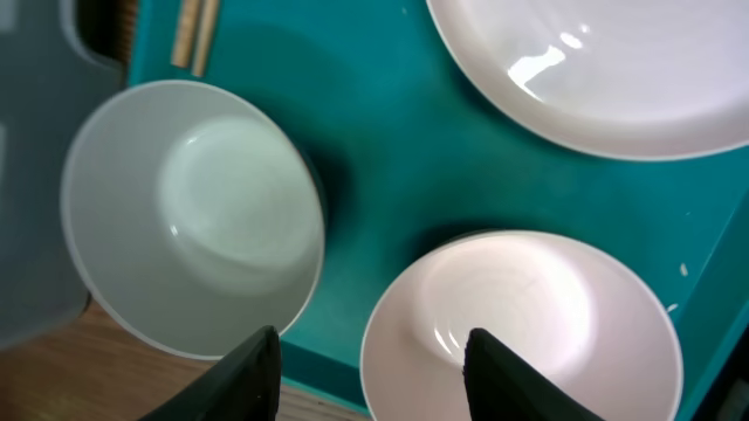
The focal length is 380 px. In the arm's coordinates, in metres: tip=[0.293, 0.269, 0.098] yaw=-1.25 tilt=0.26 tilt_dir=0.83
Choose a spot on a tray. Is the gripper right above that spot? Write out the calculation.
Tray: pixel (438, 171)
Going straight down, the gripper lands at: (398, 237)
Gap right in the image ~ 0.019 m
Gap up in the image ~ 0.035 m
Image right, in the arm's axes = (cos(yaw), sin(yaw)) = (cos(-1.25), sin(-1.25)) = (0.315, -0.949)
Image up, in the arm's axes = (-sin(yaw), cos(yaw)) = (0.949, 0.315)
Move = gap right * image right + gap up * image up = 0.019 * (0.315, -0.949) + 0.035 * (0.949, 0.315) = (0.039, -0.007) m
New position = tip + move = (0.293, 0.269) + (0.039, -0.007) = (0.332, 0.262) m
Length of the move = sqrt(0.039**2 + (-0.007)**2) = 0.040 m
Lined up (within 0.02 m)? 0.040 >= 0.02, so no
